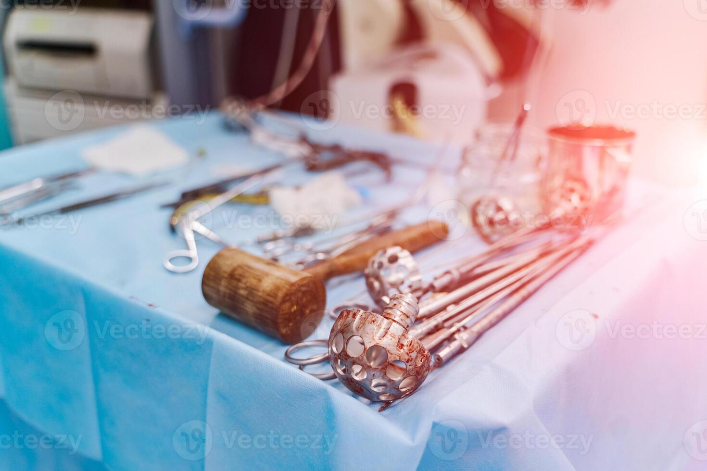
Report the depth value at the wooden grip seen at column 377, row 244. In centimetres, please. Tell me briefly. The camera is 78.3 centimetres from the wooden grip seen at column 377, row 244.
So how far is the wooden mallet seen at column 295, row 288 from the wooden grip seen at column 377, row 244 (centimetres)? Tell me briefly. roughly 14.5 centimetres
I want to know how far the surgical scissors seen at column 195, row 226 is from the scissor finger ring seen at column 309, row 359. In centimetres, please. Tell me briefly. It comes to 26.4 centimetres.
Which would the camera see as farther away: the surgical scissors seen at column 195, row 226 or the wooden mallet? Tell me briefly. The surgical scissors, I'd say.
